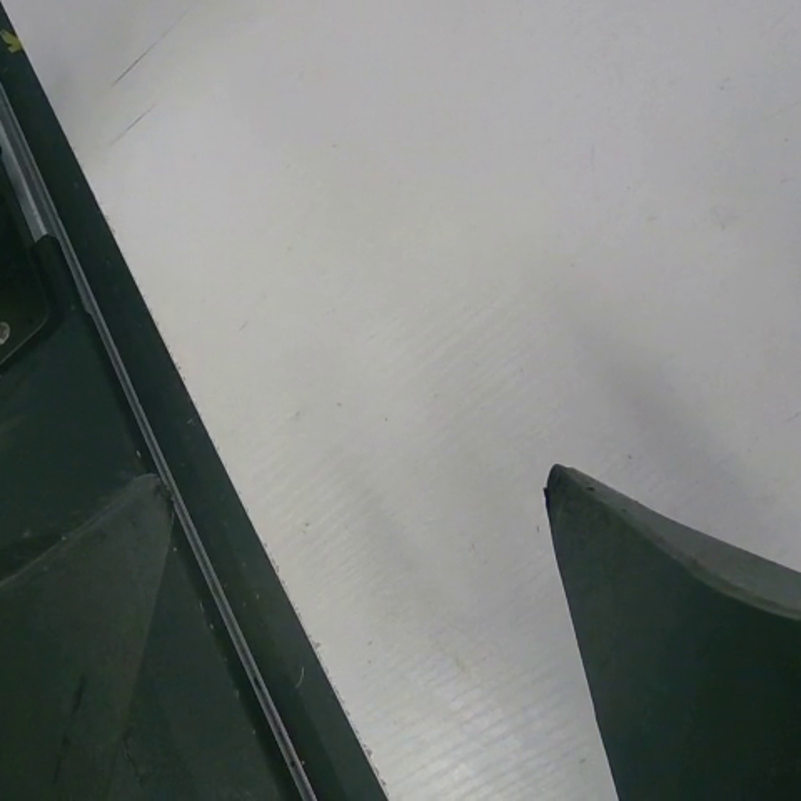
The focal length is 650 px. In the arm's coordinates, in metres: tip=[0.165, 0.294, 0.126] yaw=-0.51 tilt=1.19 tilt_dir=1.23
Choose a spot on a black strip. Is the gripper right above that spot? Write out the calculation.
Black strip: pixel (312, 713)
Spot straight below the gripper: (478, 529)
Offset right in the image: about -0.071 m
Offset up in the image: about -0.070 m
Image right, in the arm's axes = (cos(yaw), sin(yaw)) = (cos(-0.51), sin(-0.51)) = (0.873, -0.488)
Image up, in the arm's axes = (-sin(yaw), cos(yaw)) = (0.488, 0.873)
Move = offset right * image right + offset up * image up = -0.071 * (0.873, -0.488) + (-0.070) * (0.488, 0.873) = (-0.096, -0.026) m
Goal = tip + move = (0.165, 0.294) + (-0.096, -0.026) = (0.069, 0.268) m
Distance to move = sqrt((-0.096)^2 + (-0.026)^2) = 0.099 m
Lined up (within 0.02 m)? 0.099 >= 0.02, so no
